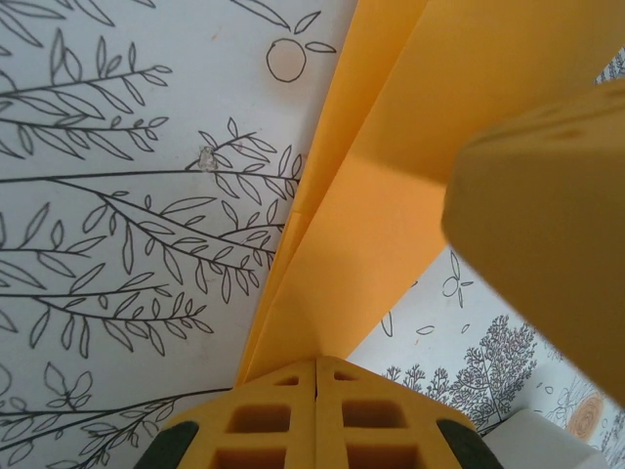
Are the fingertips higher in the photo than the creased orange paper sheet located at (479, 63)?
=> no
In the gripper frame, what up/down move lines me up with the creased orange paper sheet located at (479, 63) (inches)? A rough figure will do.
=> 3 in up
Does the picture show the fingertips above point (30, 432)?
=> yes
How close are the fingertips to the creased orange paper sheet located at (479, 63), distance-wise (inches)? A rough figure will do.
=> 3 in
